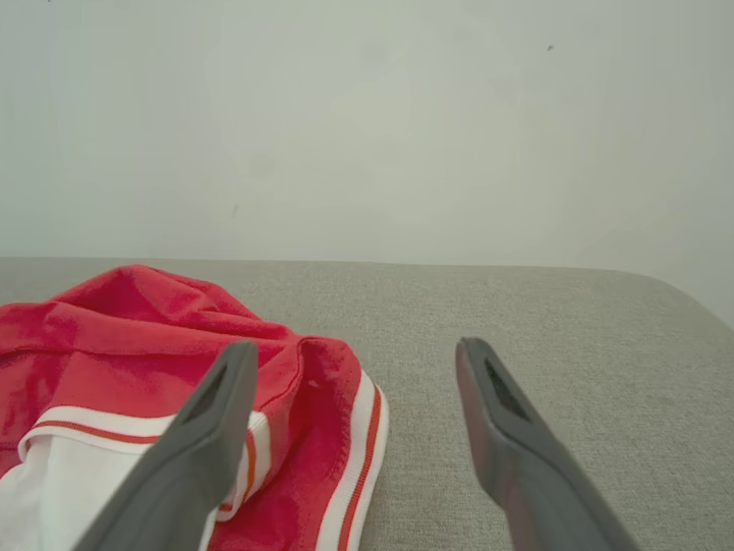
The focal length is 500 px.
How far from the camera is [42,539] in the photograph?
19.0cm

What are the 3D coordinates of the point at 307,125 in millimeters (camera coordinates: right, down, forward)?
(-74, -186, 653)

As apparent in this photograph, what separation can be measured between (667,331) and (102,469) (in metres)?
0.418

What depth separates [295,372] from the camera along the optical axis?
18.2 cm

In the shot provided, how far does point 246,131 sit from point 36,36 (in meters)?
0.265

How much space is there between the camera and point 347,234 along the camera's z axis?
2.303 ft

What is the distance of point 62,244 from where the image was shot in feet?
2.345

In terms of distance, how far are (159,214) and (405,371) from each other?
1.654ft

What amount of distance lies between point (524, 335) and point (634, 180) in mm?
406

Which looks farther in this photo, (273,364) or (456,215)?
(456,215)

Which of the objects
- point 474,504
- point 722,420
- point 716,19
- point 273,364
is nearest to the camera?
point 273,364

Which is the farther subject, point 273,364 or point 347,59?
point 347,59

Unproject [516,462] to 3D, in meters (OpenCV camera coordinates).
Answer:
(0.024, 0.030, 0.076)

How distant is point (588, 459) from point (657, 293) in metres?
0.306

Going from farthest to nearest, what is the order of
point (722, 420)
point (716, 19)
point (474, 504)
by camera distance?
point (716, 19) → point (722, 420) → point (474, 504)

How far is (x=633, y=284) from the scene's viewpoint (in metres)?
0.522

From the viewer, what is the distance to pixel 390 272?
48.8cm

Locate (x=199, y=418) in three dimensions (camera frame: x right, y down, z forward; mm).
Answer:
(-30, 25, 85)

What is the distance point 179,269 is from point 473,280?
0.289m

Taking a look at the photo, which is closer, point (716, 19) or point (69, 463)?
point (69, 463)

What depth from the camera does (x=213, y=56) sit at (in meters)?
0.627

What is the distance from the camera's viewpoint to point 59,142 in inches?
26.22

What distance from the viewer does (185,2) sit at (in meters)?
0.608
